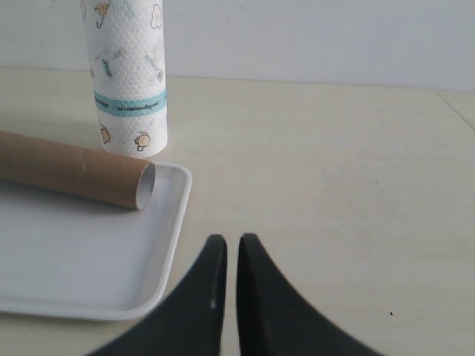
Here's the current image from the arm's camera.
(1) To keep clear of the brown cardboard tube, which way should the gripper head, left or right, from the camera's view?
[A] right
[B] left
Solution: A
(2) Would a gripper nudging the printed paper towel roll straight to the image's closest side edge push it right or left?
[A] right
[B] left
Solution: B
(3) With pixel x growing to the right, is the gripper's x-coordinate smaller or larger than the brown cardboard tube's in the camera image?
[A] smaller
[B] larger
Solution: B
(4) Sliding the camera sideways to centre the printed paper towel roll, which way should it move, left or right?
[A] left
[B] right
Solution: A
